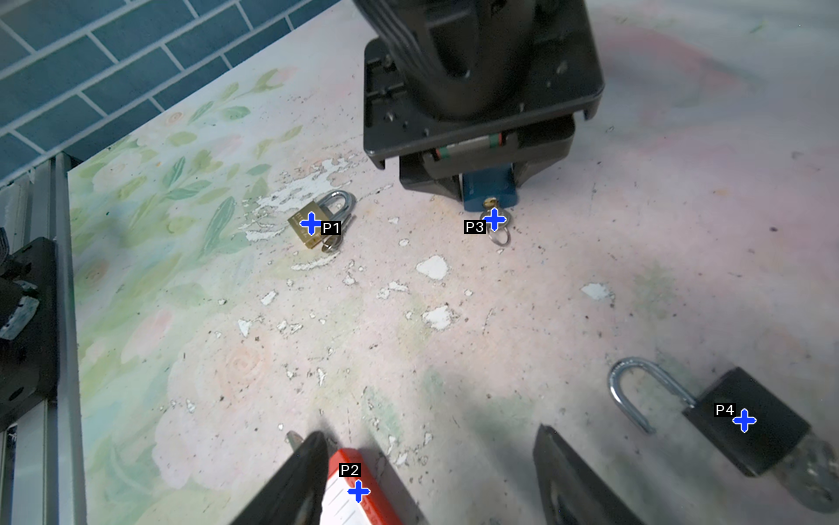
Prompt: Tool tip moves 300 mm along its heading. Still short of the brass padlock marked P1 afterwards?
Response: no

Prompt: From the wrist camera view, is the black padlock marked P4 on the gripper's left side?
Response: no

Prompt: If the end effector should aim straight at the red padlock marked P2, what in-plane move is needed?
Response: left 30 mm / down 55 mm

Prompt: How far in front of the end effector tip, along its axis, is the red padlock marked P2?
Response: around 17 mm

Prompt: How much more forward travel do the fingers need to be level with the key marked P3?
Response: around 140 mm

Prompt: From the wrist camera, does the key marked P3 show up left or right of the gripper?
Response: right

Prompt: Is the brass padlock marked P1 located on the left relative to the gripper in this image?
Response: yes

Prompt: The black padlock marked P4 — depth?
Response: around 124 mm

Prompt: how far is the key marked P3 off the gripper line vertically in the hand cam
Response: up 26 mm

